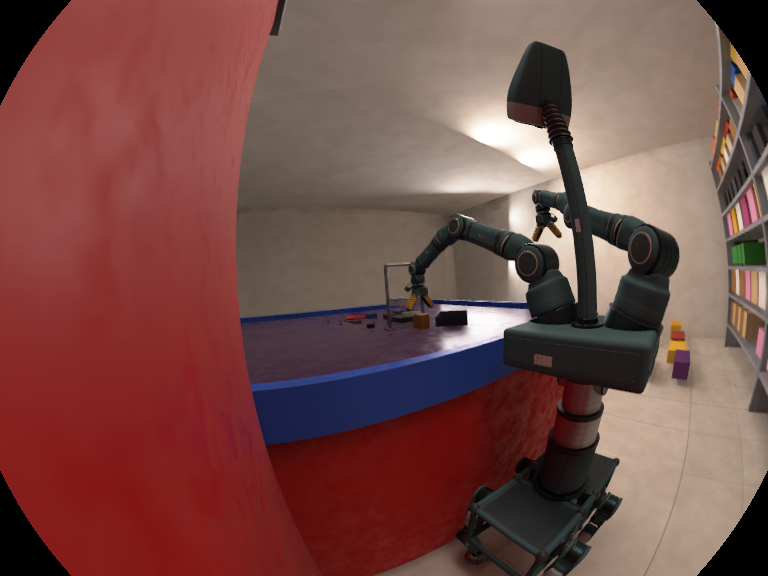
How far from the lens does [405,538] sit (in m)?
0.61

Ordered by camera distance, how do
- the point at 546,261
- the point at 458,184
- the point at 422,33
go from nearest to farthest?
the point at 546,261 → the point at 422,33 → the point at 458,184

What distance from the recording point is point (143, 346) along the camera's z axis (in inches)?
2.71

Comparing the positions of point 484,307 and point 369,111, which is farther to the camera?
point 369,111

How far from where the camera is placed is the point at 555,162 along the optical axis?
344.7 centimetres

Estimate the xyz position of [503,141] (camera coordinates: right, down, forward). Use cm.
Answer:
(173.3, -212.4, 301.5)

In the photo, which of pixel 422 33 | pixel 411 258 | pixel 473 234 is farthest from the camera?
pixel 411 258

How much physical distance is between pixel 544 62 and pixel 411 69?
1953mm

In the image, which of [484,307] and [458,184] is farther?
[458,184]

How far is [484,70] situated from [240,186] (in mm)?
4167

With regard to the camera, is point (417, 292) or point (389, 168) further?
point (389, 168)

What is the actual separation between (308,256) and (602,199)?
20.587 ft

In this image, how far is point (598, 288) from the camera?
357.8 cm

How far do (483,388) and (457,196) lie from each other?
5665 mm

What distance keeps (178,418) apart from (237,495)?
0.11 metres

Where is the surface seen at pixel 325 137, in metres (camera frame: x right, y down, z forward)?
(-0.756, -1.944, 2.860)

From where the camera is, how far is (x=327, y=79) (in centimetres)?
179.6

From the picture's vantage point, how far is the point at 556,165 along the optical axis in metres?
3.56

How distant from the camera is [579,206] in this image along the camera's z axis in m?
0.46

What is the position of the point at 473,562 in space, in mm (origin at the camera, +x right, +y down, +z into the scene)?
(357, 1095, 548)

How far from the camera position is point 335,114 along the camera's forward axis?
239.3 centimetres

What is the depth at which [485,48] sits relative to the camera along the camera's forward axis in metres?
1.38

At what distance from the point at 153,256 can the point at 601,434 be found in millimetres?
2192
